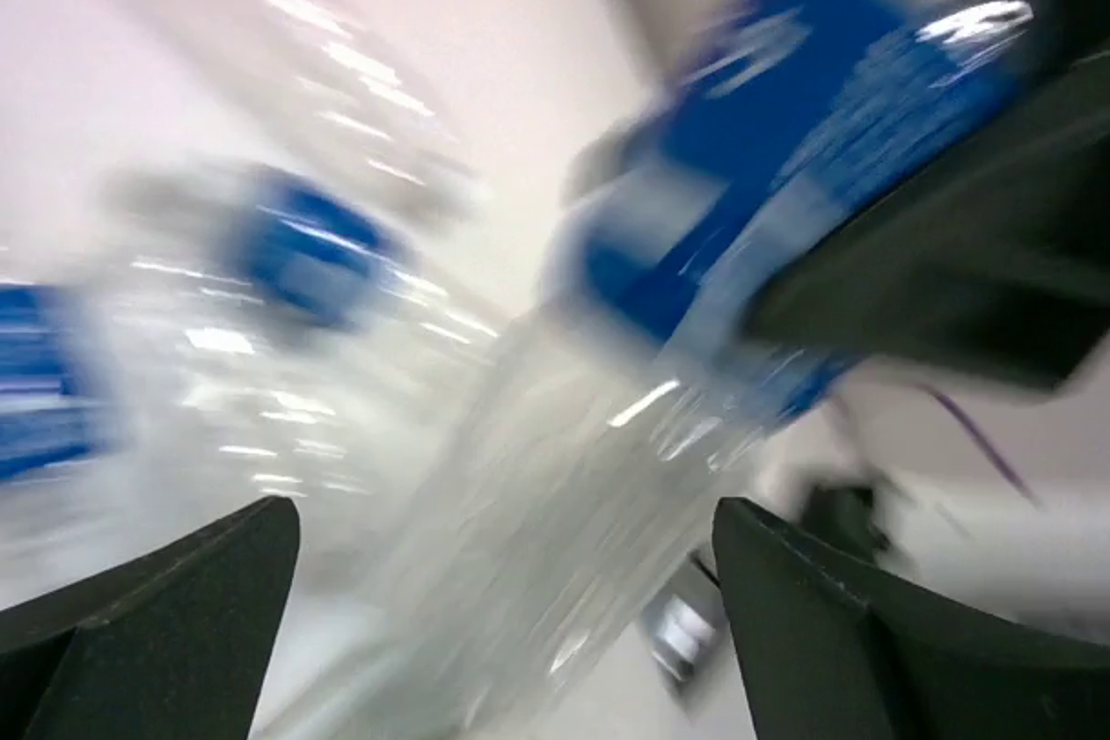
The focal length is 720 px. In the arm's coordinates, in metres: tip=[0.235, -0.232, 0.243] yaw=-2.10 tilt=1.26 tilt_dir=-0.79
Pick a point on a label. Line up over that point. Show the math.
Label: at (20, 410)
Going straight down, the gripper lands at: (186, 581)
Gap right in the image ≈ -0.078 m
Gap up in the image ≈ 0.055 m
Image right, in the arm's axes = (cos(yaw), sin(yaw)) = (cos(-2.10), sin(-2.10)) = (-0.505, -0.863)
Image up, in the arm's axes = (-sin(yaw), cos(yaw)) = (0.863, -0.505)
Move = gap right × image right + gap up × image up = -0.078 × (-0.505, -0.863) + 0.055 × (0.863, -0.505) = (0.087, 0.040) m
New position = tip + move = (0.235, -0.232) + (0.087, 0.040) = (0.322, -0.192) m
Length of the move = √(0.087² + 0.040²) = 0.096 m
Lined up already (within 0.02 m)? 0.096 ≥ 0.02, so no
